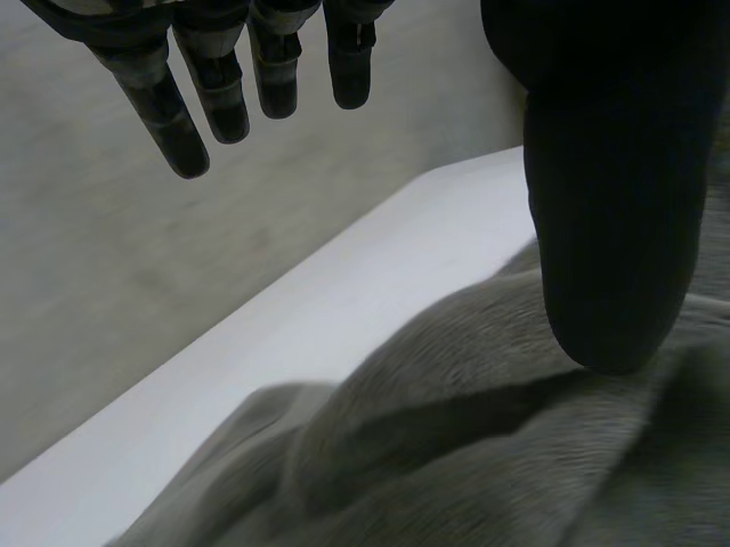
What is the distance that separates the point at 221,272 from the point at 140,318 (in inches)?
5.12

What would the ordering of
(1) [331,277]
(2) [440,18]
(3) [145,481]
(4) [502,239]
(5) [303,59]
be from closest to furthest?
(3) [145,481], (4) [502,239], (1) [331,277], (5) [303,59], (2) [440,18]

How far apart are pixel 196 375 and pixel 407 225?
0.37m

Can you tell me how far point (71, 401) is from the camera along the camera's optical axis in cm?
53.6

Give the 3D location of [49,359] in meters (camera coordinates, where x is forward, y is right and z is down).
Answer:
(0.523, -0.373, 0.097)

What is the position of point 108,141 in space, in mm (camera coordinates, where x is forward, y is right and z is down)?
(574, -332, -175)

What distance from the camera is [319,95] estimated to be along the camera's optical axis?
809 mm

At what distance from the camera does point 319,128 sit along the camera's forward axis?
2.646ft

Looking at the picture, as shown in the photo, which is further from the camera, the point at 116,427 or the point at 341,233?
the point at 341,233

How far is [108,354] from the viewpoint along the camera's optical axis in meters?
0.57

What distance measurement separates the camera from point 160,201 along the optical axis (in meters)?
0.61

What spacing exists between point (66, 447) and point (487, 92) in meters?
1.18

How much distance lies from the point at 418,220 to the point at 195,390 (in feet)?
1.29

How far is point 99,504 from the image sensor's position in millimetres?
378

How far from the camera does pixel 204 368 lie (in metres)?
0.53

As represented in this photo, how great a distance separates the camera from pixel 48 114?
531mm

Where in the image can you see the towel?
(479, 457)

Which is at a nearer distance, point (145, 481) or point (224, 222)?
point (145, 481)
